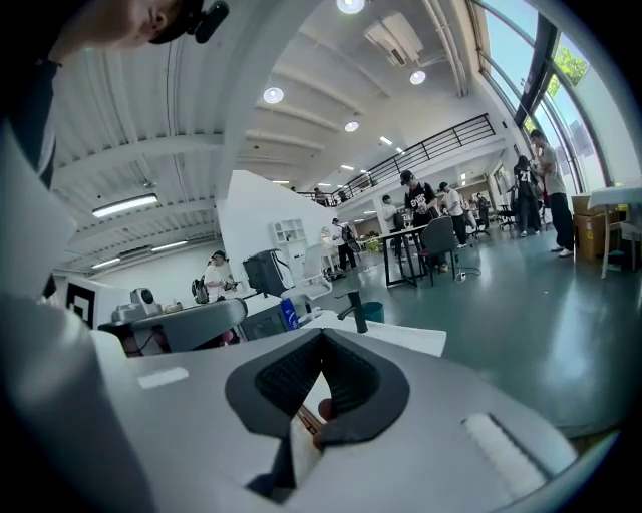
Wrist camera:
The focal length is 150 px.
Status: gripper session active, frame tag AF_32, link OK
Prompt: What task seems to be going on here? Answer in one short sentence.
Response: A gripper seems to be handling something at a white table, though the exact task isn't clear.

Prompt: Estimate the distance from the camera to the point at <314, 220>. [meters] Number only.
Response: 4.98

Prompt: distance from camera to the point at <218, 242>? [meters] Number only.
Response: 4.88

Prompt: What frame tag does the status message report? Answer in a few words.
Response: AF_32

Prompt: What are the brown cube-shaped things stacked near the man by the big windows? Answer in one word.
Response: Boxes

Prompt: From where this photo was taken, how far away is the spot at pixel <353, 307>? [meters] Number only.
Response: 0.55

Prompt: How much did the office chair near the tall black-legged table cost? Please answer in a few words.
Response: Can't tell from the photo.

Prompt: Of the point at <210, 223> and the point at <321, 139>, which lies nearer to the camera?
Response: point at <210, 223>

